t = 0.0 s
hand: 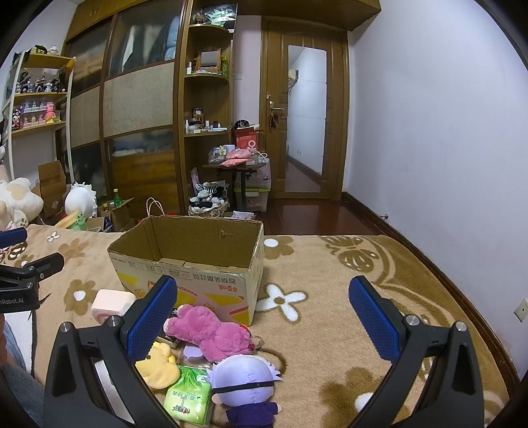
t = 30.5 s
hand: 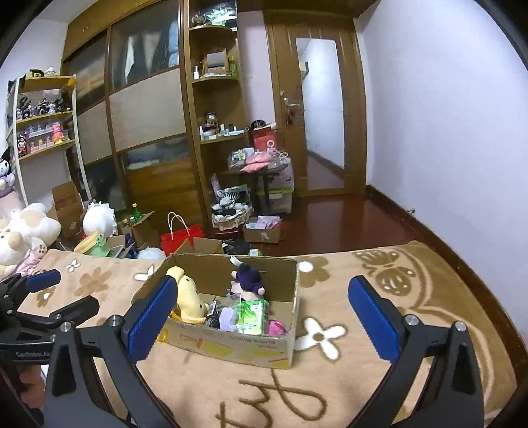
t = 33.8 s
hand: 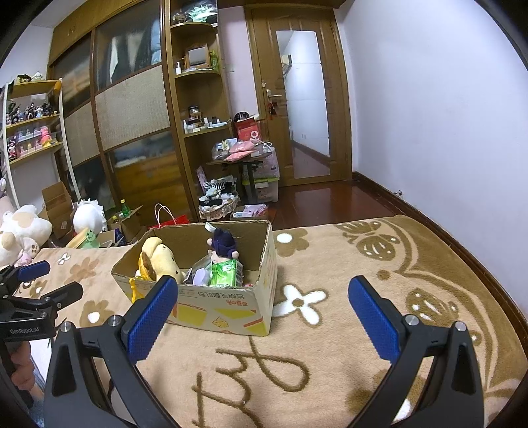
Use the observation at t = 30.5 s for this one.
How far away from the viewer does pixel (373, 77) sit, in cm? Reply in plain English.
Close to 139 cm.
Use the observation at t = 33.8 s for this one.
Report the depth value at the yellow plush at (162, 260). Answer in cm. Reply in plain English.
Looks like 28 cm.
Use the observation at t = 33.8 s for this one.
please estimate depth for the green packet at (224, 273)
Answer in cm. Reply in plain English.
Roughly 27 cm.
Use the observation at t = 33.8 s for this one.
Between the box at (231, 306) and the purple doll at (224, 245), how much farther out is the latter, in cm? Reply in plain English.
It's 9 cm farther away.
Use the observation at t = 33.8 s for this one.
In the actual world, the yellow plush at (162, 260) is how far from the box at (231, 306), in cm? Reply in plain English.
approx 13 cm
